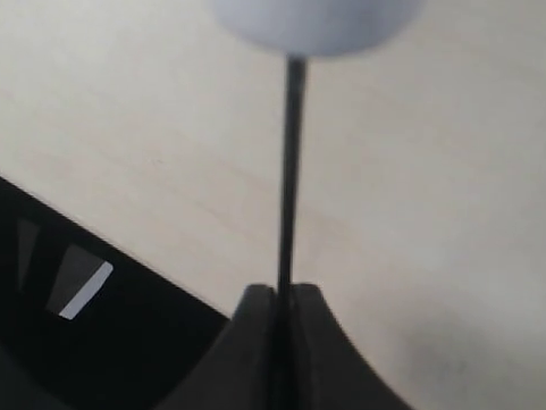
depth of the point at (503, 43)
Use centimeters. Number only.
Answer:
12.4
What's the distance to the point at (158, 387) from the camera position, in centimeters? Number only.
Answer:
32.1
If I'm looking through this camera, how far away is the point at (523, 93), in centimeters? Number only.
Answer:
12.5
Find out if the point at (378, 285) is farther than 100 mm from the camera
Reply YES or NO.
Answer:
YES
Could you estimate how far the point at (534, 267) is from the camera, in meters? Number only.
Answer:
0.133
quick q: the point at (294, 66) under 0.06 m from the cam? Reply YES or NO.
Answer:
NO
